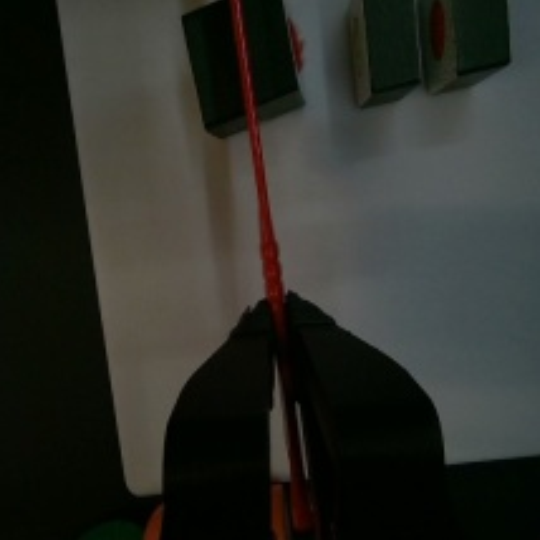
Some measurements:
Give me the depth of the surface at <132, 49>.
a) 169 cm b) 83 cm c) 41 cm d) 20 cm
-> d
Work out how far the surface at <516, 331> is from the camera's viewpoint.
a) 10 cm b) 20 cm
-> b
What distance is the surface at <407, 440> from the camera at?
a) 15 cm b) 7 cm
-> b
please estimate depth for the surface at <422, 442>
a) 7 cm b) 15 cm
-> a
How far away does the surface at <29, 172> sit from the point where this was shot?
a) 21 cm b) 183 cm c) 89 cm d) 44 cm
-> a
